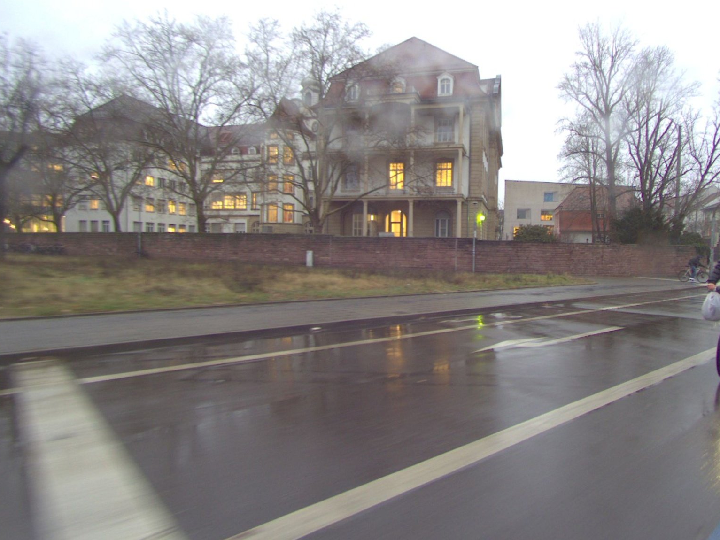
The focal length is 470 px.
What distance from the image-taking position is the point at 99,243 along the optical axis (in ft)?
148

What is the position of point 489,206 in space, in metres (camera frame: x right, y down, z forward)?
(15.07, -7.05, 53.14)

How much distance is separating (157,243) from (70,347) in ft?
120

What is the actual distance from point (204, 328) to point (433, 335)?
4.27m

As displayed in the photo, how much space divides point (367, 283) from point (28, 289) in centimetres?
958

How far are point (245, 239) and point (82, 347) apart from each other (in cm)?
3036

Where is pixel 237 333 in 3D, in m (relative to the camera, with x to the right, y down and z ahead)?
(-2.27, 1.13, 8.86)

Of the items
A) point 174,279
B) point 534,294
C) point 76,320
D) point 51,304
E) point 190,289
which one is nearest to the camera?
point 76,320

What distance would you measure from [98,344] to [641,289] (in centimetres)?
2035

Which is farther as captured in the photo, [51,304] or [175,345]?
[51,304]

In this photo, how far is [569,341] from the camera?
8240 mm

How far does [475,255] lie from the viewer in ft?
103

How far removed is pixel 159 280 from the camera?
1391cm

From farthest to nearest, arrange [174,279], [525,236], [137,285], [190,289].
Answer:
[525,236], [174,279], [137,285], [190,289]

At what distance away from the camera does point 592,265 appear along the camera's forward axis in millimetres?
31802

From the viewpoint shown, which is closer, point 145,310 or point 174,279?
point 145,310

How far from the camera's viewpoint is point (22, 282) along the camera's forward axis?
12.6 meters

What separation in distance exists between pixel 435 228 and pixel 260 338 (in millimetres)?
37863

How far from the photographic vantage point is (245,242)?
37.2 meters

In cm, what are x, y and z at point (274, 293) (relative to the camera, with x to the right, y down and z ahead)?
(-239, 64, 1345)

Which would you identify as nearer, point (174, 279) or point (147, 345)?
point (147, 345)

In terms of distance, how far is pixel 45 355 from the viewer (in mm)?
7075

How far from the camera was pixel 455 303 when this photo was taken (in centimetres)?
1347
